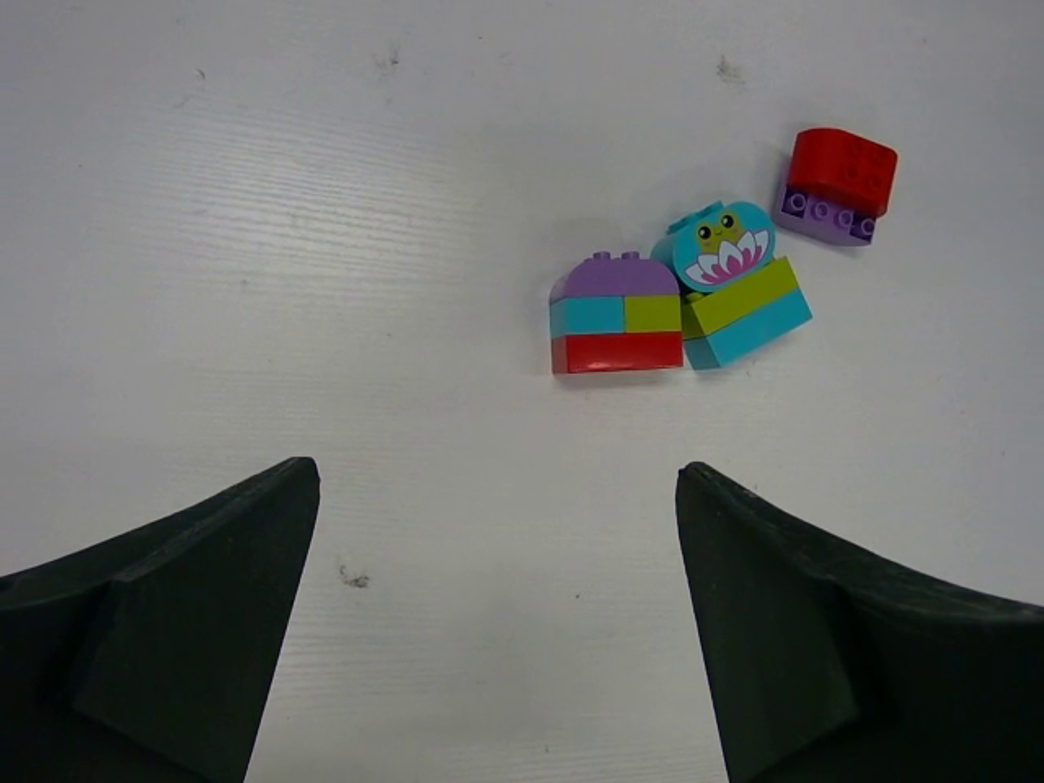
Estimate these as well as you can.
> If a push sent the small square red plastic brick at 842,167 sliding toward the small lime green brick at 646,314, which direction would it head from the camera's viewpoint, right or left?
left
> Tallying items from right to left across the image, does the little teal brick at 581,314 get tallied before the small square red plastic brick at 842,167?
no
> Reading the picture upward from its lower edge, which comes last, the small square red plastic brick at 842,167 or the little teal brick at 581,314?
the small square red plastic brick
